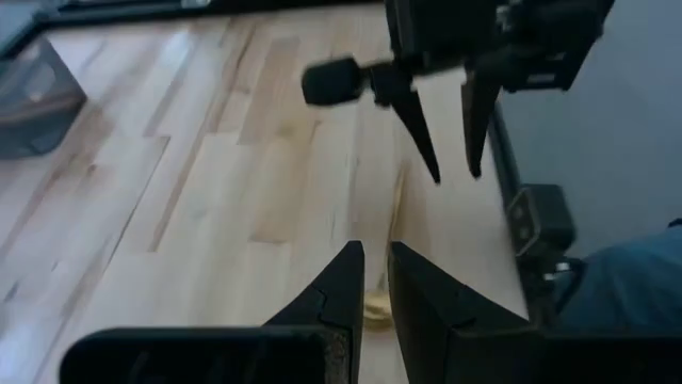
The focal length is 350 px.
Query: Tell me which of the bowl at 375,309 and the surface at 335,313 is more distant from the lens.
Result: Looks like the bowl at 375,309.
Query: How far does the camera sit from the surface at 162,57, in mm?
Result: 528 mm or so.
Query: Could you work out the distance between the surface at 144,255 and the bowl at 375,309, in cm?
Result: About 22.3 cm apart.
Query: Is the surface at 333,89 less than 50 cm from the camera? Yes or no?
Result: Yes.
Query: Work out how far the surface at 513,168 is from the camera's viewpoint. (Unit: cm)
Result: About 33.2 cm.
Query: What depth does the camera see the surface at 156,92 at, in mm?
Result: 475 mm or so.
